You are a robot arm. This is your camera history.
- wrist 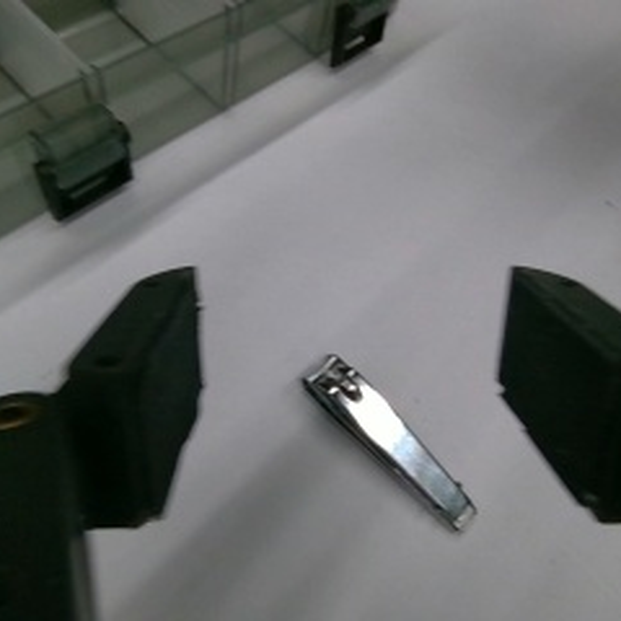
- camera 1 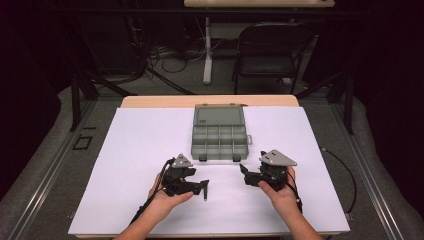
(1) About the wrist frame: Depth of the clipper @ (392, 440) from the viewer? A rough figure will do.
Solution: 6 in
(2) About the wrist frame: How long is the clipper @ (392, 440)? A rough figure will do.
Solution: 2 in
